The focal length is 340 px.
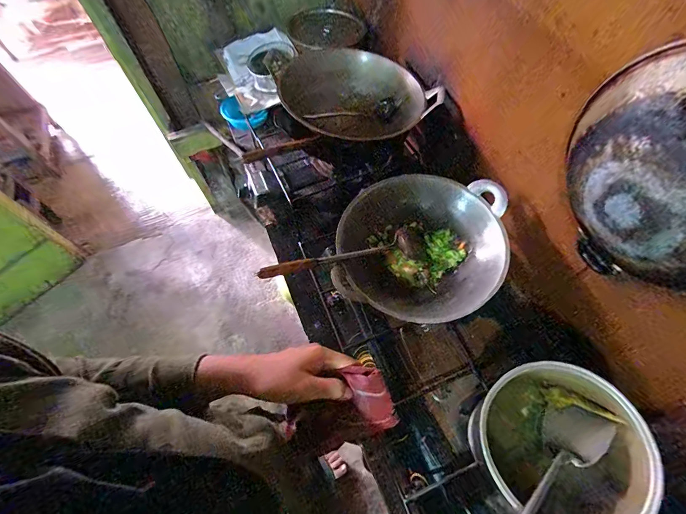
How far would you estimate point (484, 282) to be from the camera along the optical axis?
0.679m

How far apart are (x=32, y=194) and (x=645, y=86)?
2763 millimetres

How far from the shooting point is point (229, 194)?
1740 millimetres

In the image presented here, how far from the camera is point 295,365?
1.175ft

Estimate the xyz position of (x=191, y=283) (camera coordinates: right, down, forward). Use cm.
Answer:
(-74.7, 13.0, 165.8)

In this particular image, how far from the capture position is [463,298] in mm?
694

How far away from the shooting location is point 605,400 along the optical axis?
542 mm

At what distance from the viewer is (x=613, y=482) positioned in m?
0.517

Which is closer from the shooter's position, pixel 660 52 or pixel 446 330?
pixel 660 52

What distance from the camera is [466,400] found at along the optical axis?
67.1 cm

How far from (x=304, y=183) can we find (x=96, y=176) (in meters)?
1.899

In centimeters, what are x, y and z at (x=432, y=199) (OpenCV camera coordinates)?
(21.4, -13.7, 81.0)

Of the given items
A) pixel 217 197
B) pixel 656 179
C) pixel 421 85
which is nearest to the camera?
pixel 656 179

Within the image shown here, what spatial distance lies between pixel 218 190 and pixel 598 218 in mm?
1614

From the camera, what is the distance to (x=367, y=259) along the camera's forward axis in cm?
77.7

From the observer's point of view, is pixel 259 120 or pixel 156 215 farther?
pixel 156 215

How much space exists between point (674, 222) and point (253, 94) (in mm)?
1113

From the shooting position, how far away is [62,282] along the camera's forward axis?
160.7 cm

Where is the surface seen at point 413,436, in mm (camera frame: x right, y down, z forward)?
(139, 356, 668)

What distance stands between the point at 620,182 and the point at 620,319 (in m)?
0.444

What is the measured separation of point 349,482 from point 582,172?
1.220 m

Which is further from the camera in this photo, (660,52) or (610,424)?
(610,424)

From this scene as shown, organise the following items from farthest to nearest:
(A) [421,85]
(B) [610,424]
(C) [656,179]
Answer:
(A) [421,85] > (B) [610,424] > (C) [656,179]
